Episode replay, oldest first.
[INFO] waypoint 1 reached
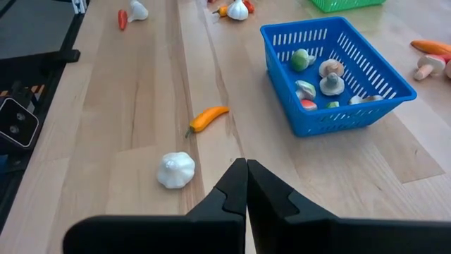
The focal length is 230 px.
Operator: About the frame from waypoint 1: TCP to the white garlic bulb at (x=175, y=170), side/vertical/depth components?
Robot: 5.7 centimetres left, 5.3 centimetres down, 8.6 centimetres forward.
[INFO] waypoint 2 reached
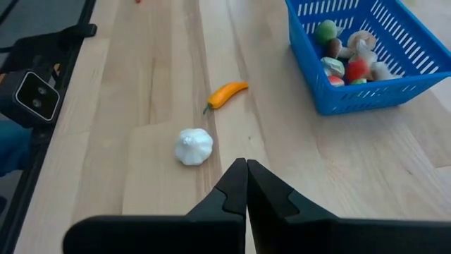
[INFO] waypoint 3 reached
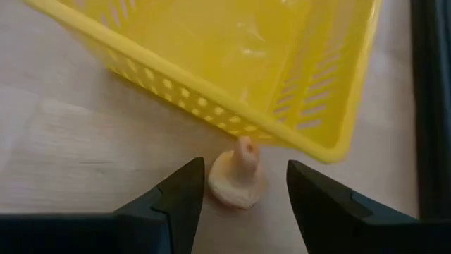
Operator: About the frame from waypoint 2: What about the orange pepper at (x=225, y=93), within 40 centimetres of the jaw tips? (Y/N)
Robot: Y.
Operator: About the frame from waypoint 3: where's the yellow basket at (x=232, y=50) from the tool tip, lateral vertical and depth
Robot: 0.7 centimetres left, 5.2 centimetres up, 5.3 centimetres forward.
